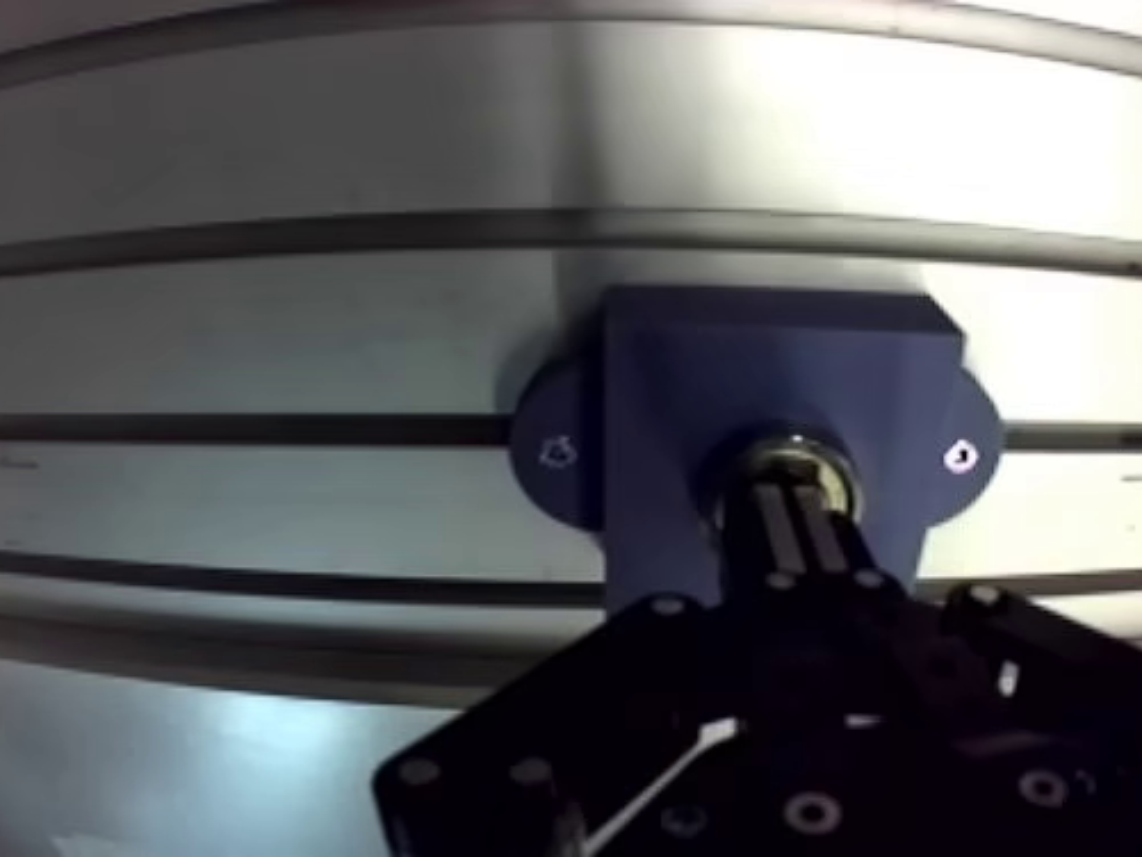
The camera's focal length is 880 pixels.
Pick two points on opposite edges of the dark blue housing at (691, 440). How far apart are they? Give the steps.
Actual size ~ 11.5 cm
Endpoints: (511, 460), (994, 409)
Size in pixels = sqrt((994 - 511)**2 + (460 - 409)**2) = 486 px
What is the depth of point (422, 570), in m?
0.230
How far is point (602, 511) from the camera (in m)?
0.205
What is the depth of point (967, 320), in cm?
19.5
